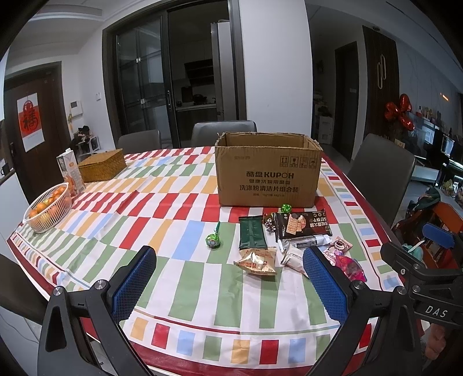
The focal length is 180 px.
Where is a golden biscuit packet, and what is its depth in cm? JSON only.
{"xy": [257, 261], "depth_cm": 25.8}
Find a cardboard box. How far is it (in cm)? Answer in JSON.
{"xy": [270, 170], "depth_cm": 37.0}
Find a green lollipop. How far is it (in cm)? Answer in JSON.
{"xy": [213, 240], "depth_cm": 32.5}
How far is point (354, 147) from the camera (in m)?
2.286
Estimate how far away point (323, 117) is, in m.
3.012
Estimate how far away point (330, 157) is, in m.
2.682
